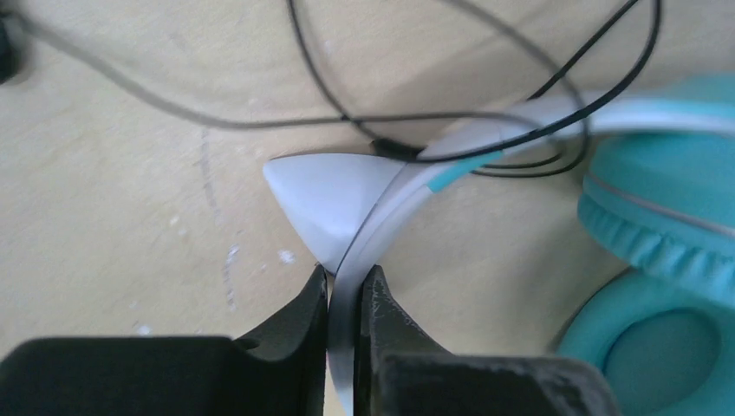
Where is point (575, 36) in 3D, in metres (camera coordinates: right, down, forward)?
(0.071, -0.061, 0.129)

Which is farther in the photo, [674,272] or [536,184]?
[536,184]

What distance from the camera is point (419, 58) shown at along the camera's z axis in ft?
0.420

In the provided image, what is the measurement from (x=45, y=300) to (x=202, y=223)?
0.243ft

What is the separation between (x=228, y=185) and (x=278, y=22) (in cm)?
6.0

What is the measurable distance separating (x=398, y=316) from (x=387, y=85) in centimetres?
8.0

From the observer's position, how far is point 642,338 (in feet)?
0.424

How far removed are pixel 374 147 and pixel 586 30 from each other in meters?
0.084

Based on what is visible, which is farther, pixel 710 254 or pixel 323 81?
pixel 323 81

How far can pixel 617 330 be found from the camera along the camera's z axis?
0.455ft

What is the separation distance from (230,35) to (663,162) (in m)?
0.132

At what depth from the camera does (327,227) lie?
0.113 m

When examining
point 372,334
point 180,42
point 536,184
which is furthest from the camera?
point 536,184

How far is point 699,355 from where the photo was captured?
11.8 cm

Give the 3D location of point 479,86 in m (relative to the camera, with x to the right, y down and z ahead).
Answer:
(0.038, -0.045, 0.132)

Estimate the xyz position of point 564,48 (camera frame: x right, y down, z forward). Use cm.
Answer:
(6.7, -5.7, 13.0)

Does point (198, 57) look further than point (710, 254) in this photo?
Yes

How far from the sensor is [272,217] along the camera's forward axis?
0.143m

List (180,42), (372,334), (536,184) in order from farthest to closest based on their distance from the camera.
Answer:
(536,184), (180,42), (372,334)

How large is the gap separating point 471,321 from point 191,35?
0.508ft

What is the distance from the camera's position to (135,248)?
0.472ft

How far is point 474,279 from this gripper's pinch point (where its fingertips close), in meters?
0.052

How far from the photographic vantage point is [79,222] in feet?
0.457

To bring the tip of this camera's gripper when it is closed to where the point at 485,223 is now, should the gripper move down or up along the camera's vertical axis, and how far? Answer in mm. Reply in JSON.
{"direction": "up", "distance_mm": 20}

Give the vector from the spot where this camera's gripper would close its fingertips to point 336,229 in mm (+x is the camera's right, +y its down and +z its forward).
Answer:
(-3, -20, -36)

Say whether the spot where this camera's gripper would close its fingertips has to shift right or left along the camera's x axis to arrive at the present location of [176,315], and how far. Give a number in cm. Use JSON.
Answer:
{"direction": "left", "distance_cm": 7.4}

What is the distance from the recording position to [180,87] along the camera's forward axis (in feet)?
0.414
